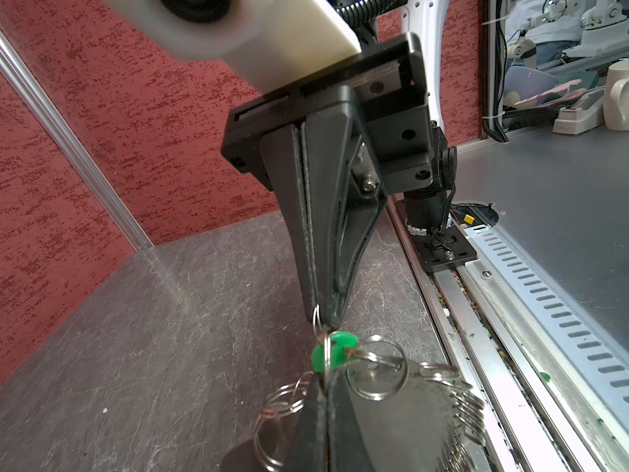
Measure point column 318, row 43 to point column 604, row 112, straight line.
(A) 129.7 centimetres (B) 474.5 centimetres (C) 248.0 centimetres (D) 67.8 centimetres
(D) 67.8 centimetres
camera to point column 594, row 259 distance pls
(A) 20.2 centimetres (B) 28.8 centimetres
(B) 28.8 centimetres
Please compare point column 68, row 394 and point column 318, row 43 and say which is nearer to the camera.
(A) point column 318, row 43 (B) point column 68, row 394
(A) point column 318, row 43
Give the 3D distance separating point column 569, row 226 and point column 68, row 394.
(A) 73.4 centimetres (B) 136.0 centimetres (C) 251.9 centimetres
(A) 73.4 centimetres
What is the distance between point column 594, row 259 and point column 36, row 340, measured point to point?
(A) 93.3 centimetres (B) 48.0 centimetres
(A) 93.3 centimetres
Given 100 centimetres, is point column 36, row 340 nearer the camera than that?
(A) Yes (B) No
(A) Yes
